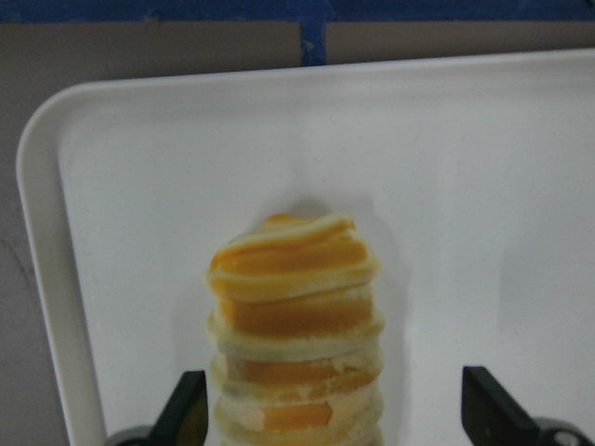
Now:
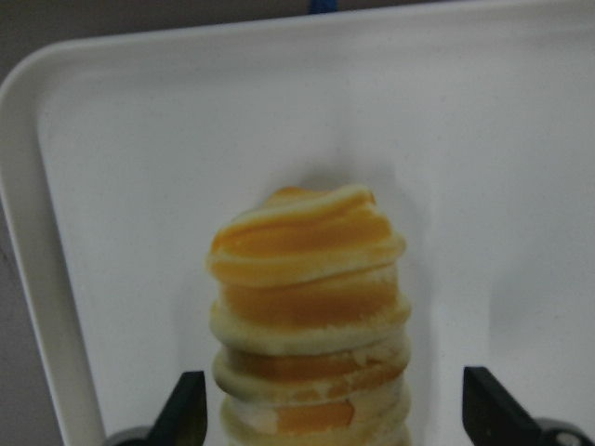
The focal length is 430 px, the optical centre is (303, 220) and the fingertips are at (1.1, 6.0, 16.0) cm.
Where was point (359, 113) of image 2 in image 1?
[343, 151]
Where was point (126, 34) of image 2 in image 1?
[141, 77]
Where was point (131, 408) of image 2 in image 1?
[132, 408]
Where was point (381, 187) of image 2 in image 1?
[361, 214]
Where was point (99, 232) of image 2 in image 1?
[110, 249]
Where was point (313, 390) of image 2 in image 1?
[296, 393]
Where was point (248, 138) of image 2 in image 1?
[245, 170]
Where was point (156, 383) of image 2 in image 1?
[156, 385]
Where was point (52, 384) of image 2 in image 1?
[62, 385]
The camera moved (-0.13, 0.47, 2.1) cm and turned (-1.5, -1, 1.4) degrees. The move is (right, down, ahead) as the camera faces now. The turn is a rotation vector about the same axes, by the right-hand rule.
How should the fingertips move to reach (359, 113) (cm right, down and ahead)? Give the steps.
Match in image 1: (343, 151)
Lens distortion: small
Without the rotation = (343, 151) rotated by (1.5, 1, -1.4) degrees = (349, 138)
Parallax in y = 138 - 113 = 25 px
Pixels from centre = 138 - 220 = -82 px
Depth = (focal length × move down - pixels from centre × move ahead) / parallax = (430 × 0.47 - (-82) × 2.1) / 25 = (202.1 - (-172.2)) / 25 = 374.3 / 25 = 15.0 cm
Right of the camera = (x - centre x) × depth / focal length = (359 - 303) × 15.0 / 430 = 2.0 cm
Down from the camera = (y - centre y) × depth / focal length = (113 - 220) × 15.0 / 430 = -3.7 cm
From the fingertips = (right, down, depth) - fingertips = (2.0, -3.7, 15.0) - (1.1, 6.0, 16.0) = (0.9, -9.7, -1.0) cm
Would the fingertips close on that exact spot? no
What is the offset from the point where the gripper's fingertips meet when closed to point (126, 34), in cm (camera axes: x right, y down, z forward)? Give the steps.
Match in image 1: (141, 77)
Lens distortion: small
Without the rotation = (141, 77) rotated by (1.5, 1, -1.4) degrees = (145, 69)
Parallax in y = 69 - 34 = 35 px
Pixels from centre = 69 - 220 = -151 px
Depth = (focal length × move down - pixels from centre × move ahead) / parallax = (430 × 0.47 - (-151) × 2.1) / 35 = (202.1 - (-317.1)) / 35 = 519.2 / 35 = 14.8 cm
Right of the camera = (x - centre x) × depth / focal length = (126 - 303) × 14.8 / 430 = -6.1 cm
Down from the camera = (y - centre y) × depth / focal length = (34 - 220) × 14.8 / 430 = -6.4 cm
From the fingertips = (right, down, depth) - fingertips = (-6.1, -6.4, 14.8) - (1.1, 6.0, 16.0) = (-7.2, -12.4, -1.2) cm
Would the fingertips close on that exact spot? no
